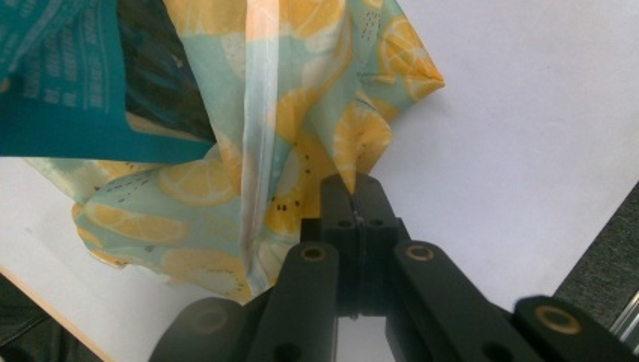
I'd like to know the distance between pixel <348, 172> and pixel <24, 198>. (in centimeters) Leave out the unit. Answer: 28.4
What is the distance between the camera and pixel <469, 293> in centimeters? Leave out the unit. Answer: 5.8
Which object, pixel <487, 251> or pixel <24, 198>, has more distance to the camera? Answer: pixel <24, 198>
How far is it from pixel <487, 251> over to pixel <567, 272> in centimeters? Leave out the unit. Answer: 4.9
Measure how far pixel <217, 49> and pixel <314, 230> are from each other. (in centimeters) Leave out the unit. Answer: 5.3
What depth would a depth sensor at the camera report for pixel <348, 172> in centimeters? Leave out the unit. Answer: 10.8
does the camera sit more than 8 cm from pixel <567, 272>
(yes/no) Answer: Yes
